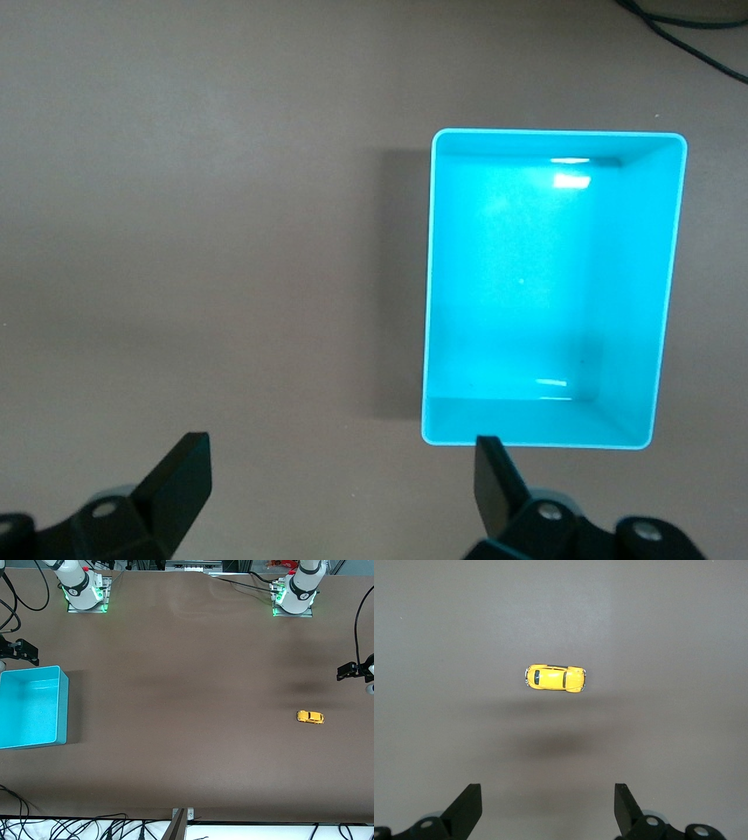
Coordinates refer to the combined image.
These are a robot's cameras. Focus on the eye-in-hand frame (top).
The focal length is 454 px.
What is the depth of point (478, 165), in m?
0.527
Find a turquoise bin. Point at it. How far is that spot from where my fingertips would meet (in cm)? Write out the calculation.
Where the fingertips would meet: pixel (347, 445), depth ≈ 16.4 cm
Turquoise bin: pixel (429, 293), depth ≈ 45.8 cm
Ahead = object depth − fingertip depth = 45.8 − 16.4 = 29.4 cm
Right of the fingertips ≈ 6.4 cm
Down from the fingertips ≈ -4.8 cm
Distance = √(ahead² + right² + down²) = √(29.4² + 6.4² + (-4.8)²) = 30.5 cm
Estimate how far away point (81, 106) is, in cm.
53.0
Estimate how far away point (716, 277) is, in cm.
54.0
